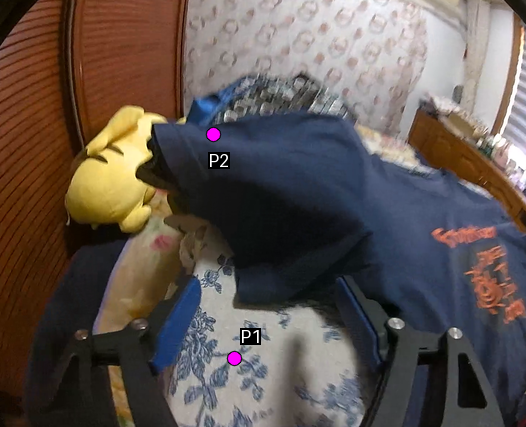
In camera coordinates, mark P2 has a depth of 15.7 centimeters.
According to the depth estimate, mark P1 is 11.8 centimeters from the camera.
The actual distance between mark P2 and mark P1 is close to 15.6 centimeters.
